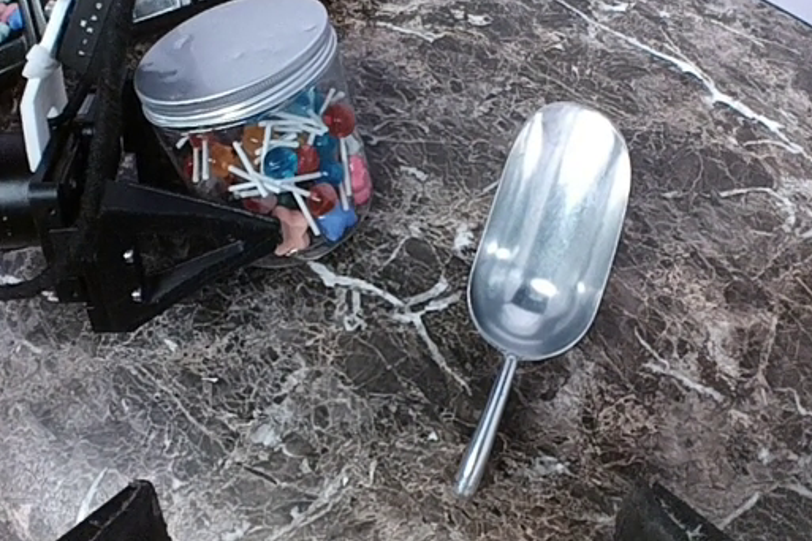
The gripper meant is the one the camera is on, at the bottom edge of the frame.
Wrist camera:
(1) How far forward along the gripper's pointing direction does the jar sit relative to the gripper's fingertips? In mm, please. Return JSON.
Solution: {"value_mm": 132}
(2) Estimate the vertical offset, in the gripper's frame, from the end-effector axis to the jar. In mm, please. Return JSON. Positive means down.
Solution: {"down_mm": -57}
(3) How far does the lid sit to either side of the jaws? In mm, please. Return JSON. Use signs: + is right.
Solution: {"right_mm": -59}
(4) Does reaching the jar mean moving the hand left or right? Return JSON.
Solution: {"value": "left"}
